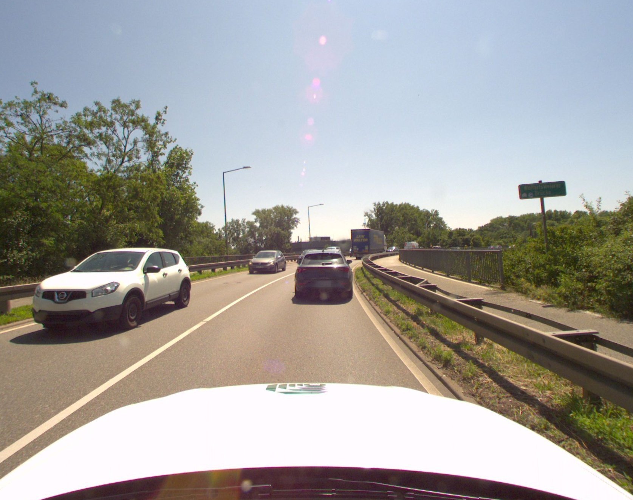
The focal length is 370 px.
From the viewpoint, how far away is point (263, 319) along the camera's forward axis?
7675 mm

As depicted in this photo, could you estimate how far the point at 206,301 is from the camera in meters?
10.5

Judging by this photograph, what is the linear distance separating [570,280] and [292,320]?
536 centimetres

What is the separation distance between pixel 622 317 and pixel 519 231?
4.25 meters

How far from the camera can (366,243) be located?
48.6 metres

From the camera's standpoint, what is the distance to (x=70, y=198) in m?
17.4

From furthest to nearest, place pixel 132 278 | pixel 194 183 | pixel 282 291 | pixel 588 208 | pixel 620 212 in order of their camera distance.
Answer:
pixel 194 183, pixel 282 291, pixel 588 208, pixel 620 212, pixel 132 278

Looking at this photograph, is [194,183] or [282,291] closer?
[282,291]

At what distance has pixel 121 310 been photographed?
676 cm

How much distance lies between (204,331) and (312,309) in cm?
296

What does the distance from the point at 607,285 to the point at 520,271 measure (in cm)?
260

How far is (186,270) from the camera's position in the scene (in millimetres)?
9657

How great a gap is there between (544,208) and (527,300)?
2.29m

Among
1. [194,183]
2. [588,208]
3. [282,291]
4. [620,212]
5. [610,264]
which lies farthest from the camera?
[194,183]

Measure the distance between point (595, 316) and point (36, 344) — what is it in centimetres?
918

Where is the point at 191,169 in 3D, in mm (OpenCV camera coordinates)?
(-8936, -5613, 25244)

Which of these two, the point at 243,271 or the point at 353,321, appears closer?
the point at 353,321

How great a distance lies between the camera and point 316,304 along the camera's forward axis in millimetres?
9659

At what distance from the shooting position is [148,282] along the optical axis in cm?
749

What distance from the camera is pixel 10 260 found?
12055 mm

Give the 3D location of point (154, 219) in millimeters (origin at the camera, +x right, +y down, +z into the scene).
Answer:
(-8088, -1508, 17520)

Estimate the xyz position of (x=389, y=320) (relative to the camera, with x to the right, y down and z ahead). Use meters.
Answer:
(1.37, 1.34, 7.22)

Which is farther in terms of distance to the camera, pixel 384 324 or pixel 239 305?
pixel 239 305
